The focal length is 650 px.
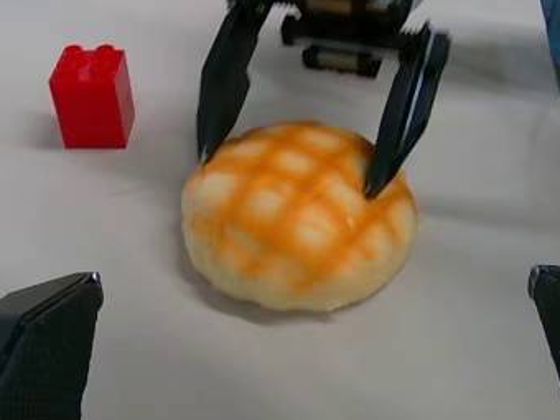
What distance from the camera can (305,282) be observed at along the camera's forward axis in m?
0.228

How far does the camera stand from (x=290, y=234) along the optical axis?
22.7cm

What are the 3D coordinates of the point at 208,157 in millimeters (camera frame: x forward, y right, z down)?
(264, -29, -21)

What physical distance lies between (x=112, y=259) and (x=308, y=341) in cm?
9.0

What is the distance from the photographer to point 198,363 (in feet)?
0.743

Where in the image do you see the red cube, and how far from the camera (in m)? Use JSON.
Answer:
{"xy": [91, 96], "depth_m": 0.296}

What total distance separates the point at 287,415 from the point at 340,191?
0.082 metres

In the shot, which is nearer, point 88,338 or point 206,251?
point 88,338

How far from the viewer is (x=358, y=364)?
228 millimetres

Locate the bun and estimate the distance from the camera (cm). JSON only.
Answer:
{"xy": [297, 214], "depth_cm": 22.9}

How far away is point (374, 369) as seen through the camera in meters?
0.227

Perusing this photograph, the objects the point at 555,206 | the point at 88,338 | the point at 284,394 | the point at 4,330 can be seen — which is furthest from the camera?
the point at 555,206

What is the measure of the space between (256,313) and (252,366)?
0.024 metres

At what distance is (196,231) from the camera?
24.5 centimetres

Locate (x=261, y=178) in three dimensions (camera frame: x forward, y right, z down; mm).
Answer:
(240, -7, -11)

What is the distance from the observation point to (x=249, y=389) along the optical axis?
21.8 cm

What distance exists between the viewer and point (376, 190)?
242 millimetres

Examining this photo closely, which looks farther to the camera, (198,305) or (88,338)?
(198,305)

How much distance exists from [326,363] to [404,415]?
33mm
